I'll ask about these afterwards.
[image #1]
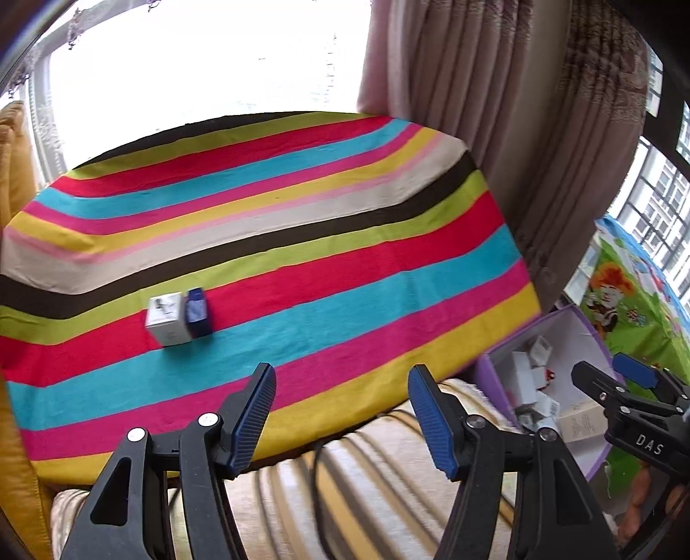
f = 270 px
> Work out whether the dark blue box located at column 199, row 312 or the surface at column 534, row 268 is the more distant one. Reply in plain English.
Of the pair the dark blue box located at column 199, row 312 and the surface at column 534, row 268, the one farther out is the surface at column 534, row 268.
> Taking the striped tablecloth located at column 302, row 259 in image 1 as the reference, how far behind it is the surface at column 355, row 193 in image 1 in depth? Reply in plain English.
The difference in camera distance, the surface at column 355, row 193 in image 1 minus the striped tablecloth located at column 302, row 259 in image 1, is 4.6 inches.
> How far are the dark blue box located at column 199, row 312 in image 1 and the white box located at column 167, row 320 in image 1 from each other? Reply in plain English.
The real-world distance between the dark blue box located at column 199, row 312 in image 1 and the white box located at column 167, row 320 in image 1 is approximately 1.4 inches.
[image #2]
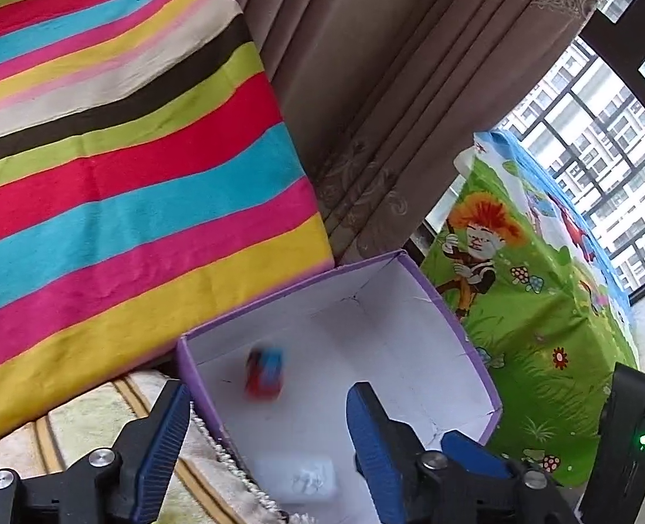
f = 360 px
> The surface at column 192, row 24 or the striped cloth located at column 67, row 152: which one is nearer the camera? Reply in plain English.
Looking at the surface at column 192, row 24 and the striped cloth located at column 67, row 152, the camera sits closer to the striped cloth located at column 67, row 152.
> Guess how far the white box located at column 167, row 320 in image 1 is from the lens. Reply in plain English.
Relative to the camera, the white box located at column 167, row 320 in image 1 sits at a depth of 8.9 inches.
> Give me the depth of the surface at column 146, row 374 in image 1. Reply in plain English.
The range from the camera to the surface at column 146, row 374 in image 1 is 8.8 inches.
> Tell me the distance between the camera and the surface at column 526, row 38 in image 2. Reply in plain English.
In camera coordinates, the surface at column 526, row 38 in image 2 has a depth of 23.3 inches.
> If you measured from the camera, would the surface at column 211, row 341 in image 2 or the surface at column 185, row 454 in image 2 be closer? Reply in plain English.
Weighing the surface at column 211, row 341 in image 2 against the surface at column 185, row 454 in image 2 for camera distance, the nearer is the surface at column 185, row 454 in image 2.
